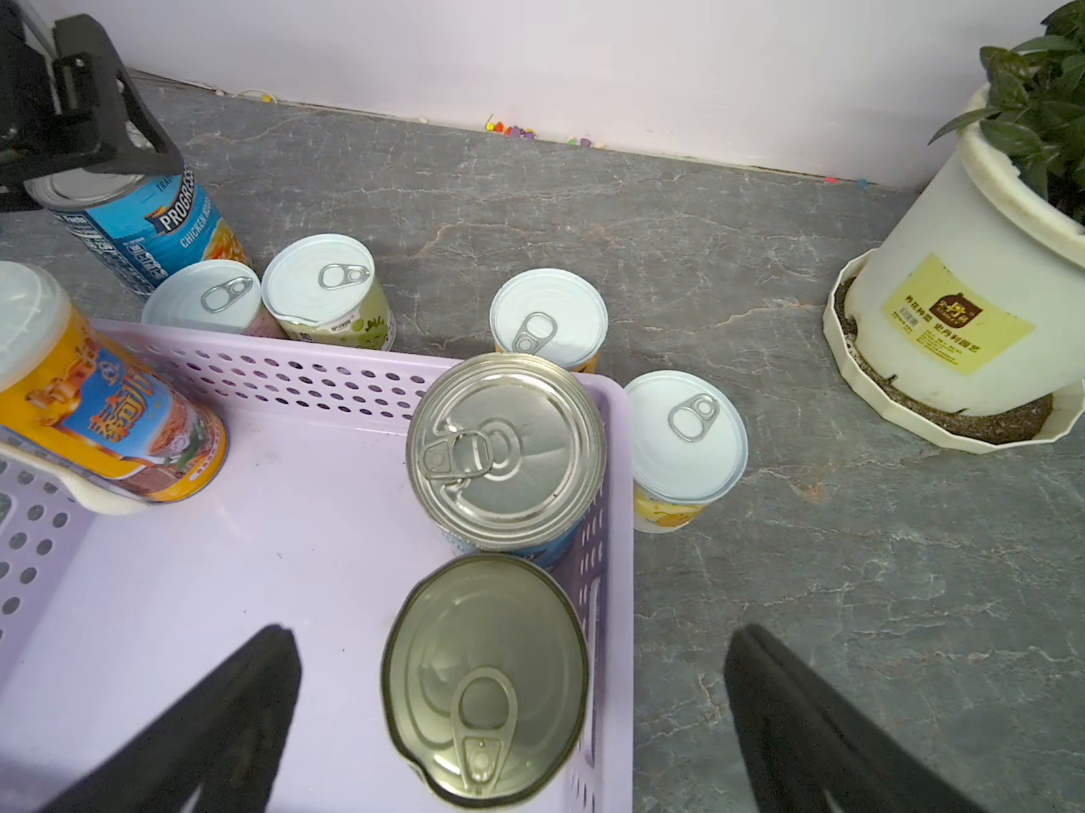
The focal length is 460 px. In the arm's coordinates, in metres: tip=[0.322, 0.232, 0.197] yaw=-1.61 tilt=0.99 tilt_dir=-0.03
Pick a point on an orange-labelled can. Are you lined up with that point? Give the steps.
Orange-labelled can: at (51, 400)
Where the gripper would land if lowered straight down: (512, 666)
Gap right in the picture: about -0.200 m
Gap up in the picture: about 0.092 m
Picture right, in the arm's axes = (cos(yaw), sin(yaw)) = (cos(-1.61), sin(-1.61)) = (-0.039, -0.999)
Picture up, in the arm's axes = (-sin(yaw), cos(yaw)) = (0.999, -0.039)
Move = gap right * picture right + gap up * picture up = -0.200 * (-0.039, -0.999) + 0.092 * (0.999, -0.039) = (0.100, 0.196) m
Goal = tip + move = (0.322, 0.232) + (0.100, 0.196) = (0.422, 0.428) m
Distance to move = sqrt(0.100^2 + 0.196^2) = 0.220 m
Lined up (within 0.02 m)? 0.220 >= 0.02, so no
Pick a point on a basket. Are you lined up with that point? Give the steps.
Basket: at (288, 367)
Where the gripper would land if lowered straight down: (512, 666)
Gap right in the picture: about -0.131 m
Gap up in the picture: about 0.143 m
Picture right, in the arm's axes = (cos(yaw), sin(yaw)) = (cos(-1.61), sin(-1.61)) = (-0.039, -0.999)
Picture up, in the arm's axes = (-sin(yaw), cos(yaw)) = (0.999, -0.039)
Move = gap right * picture right + gap up * picture up = -0.131 * (-0.039, -0.999) + 0.143 * (0.999, -0.039) = (0.148, 0.125) m
Goal = tip + move = (0.322, 0.232) + (0.148, 0.125) = (0.470, 0.357) m
Distance to move = sqrt(0.148^2 + 0.125^2) = 0.194 m
Lined up (within 0.02 m)? 0.194 >= 0.02, so no
